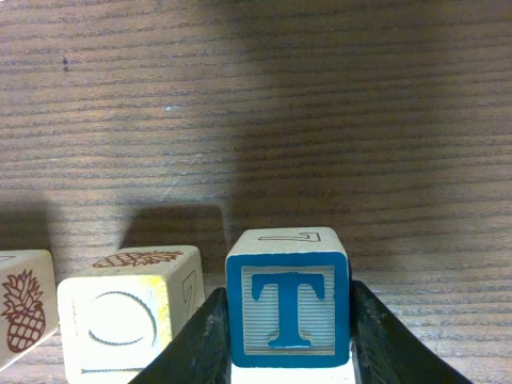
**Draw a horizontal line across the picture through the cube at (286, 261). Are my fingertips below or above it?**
below

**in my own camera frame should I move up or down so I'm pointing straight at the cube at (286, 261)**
up

